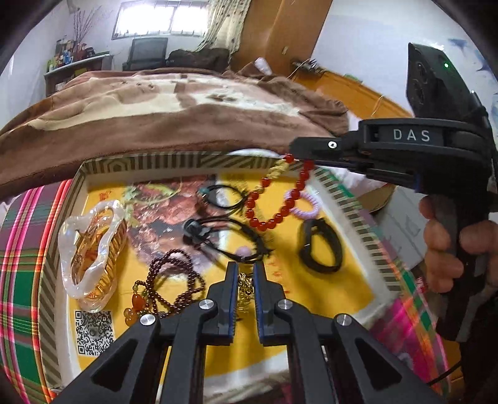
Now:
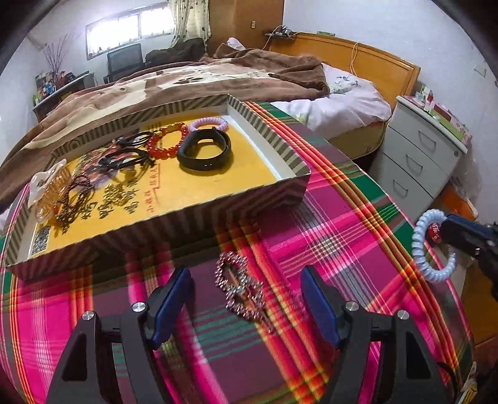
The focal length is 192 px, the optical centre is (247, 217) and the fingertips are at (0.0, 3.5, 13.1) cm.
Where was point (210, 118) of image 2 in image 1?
[302, 192]
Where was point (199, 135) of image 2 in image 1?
[312, 225]
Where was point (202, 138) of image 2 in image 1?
[312, 227]
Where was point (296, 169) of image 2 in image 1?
[390, 283]
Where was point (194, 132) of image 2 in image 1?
[309, 222]
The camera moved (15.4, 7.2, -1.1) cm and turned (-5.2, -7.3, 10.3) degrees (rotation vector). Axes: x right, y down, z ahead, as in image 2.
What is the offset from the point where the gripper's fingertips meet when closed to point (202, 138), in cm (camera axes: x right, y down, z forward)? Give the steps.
Same point in image 1: (312, 227)
Lens distortion: small
Corrected for the turn = (312, 227) rotated by (5.2, 7.3, -10.3) degrees = (340, 195)
Parallax in x = 340 - 202 = 138 px
Pixels from centre = 340 - 247 = 93 px
Depth = (focal length * move right - pixels from centre * move ahead) / parallax = (192 * 15.4 - 93 * (-1.1)) / 138 = (2956.8 - (-102.3)) / 138 = 3059.1 / 138 = 22.2 cm
Right of the camera ≈ -5.6 cm
Down from the camera ≈ -10.0 cm
From the fingertips = (right, down, depth) - fingertips = (-5.6, -10.0, 22.2) - (0.0, 3.5, 13.1) = (-5.6, -13.5, 9.1) cm
Would closing now pinch that exact spot? no
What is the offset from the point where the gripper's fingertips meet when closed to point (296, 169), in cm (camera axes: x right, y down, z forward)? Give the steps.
Same point in image 1: (390, 283)
Lens distortion: too large to triangulate
Depth ≈ 16.0 cm
Right of the camera ≈ 4.3 cm
Down from the camera ≈ -4.3 cm
From the fingertips = (right, down, depth) - fingertips = (4.3, -4.3, 16.0) - (0.0, 3.5, 13.1) = (4.3, -7.8, 2.9) cm
Would closing now pinch that exact spot? no
